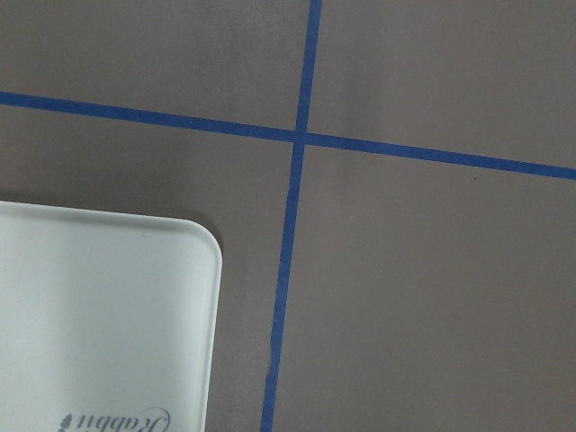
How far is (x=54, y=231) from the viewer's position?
0.333 metres

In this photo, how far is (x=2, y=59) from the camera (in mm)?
327

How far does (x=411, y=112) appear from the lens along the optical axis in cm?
36.8

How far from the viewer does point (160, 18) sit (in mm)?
340

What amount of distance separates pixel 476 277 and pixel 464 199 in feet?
0.239

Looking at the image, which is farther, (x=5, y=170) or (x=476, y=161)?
(x=476, y=161)

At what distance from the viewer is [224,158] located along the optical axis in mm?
350

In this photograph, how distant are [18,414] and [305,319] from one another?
9.68 inches

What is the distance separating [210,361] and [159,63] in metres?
0.252

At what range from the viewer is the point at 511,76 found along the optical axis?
1.239 ft

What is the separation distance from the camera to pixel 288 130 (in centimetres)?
35.5

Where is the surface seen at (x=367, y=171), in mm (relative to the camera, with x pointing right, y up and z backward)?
(70, 38, -365)

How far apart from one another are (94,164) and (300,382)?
0.833ft

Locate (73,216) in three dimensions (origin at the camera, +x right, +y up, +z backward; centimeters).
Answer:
(-17.2, -0.2, -33.3)

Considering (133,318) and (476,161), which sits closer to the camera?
(133,318)

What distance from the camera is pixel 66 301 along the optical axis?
33.6cm

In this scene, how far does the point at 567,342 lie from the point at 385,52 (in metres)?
0.321

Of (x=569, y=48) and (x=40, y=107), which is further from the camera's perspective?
(x=569, y=48)

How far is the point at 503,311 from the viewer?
384mm

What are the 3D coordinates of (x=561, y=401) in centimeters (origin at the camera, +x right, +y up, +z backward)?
(26.1, -17.9, -39.4)

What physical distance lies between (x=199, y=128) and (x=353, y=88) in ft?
0.448
